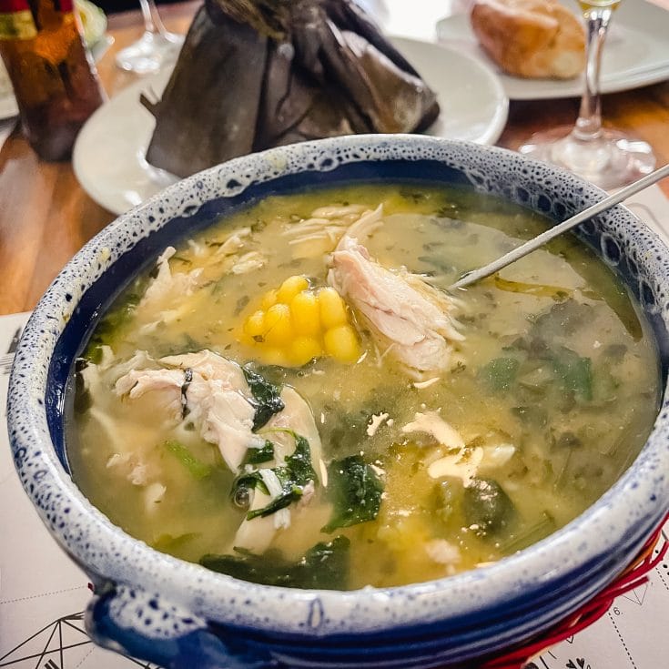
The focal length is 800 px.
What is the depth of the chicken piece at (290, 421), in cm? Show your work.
Endpoints: (263, 428), (323, 477)
Real size ≈ 2.2 cm
Size in the image = √((323 − 263)² + (477 − 428)²) = 77 px
Distance = focal length × real size / size in the image = 800 × 2.2 / 77 = 22.9 cm
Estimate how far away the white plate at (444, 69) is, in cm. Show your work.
Endpoints: (71, 162), (500, 83)
Real size ≈ 23.0 cm
Size in the image = √((500 − 71)² + (162 − 83)²) = 436 px
Distance = focal length × real size / size in the image = 800 × 23.0 / 436 = 42.2 cm
